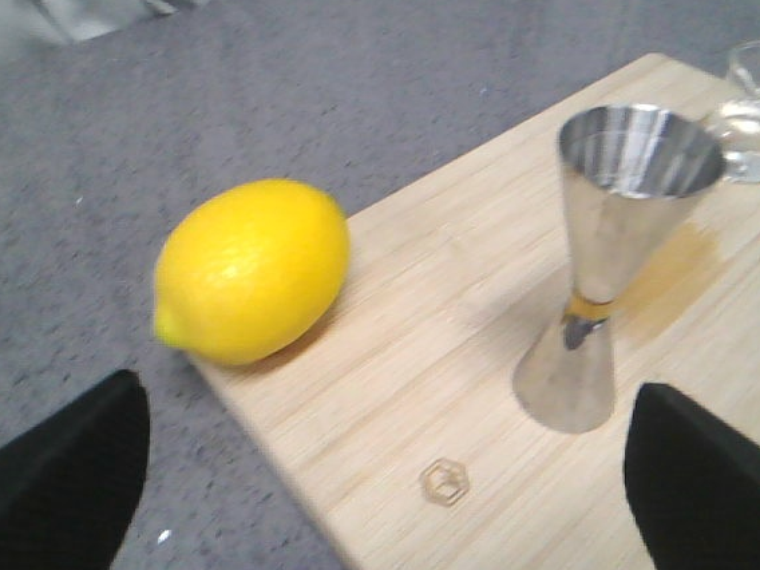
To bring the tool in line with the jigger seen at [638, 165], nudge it right.
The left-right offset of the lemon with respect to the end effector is 0.05 m left.
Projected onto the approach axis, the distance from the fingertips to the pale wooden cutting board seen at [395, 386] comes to 0.13 m.
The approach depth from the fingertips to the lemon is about 0.13 m.
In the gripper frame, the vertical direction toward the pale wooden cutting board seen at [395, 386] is down.
